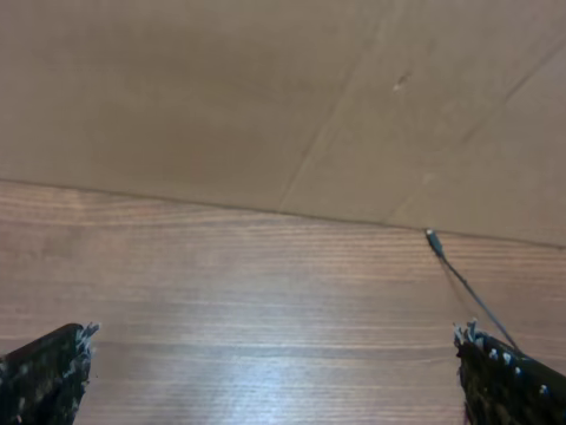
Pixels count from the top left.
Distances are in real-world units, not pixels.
Pixel (281,274) to pixel (423,364), how far? No need to be exact.

20 centimeters

Of pixel (555,31) and pixel (250,159), which sits deeper in the scene?

Pixel (250,159)

Check whether pixel (423,364) lies at a greater depth than pixel (320,71). Answer yes or no.

Yes

Identify whichever of pixel (422,90) and pixel (281,274) lies farther from the camera.

Pixel (281,274)

How far off is pixel (422,90) from pixel (320,71)? No need to be exact.

9 centimeters

how far away is pixel (413,400) from the camera in this shot
No need to be exact.

42 centimeters

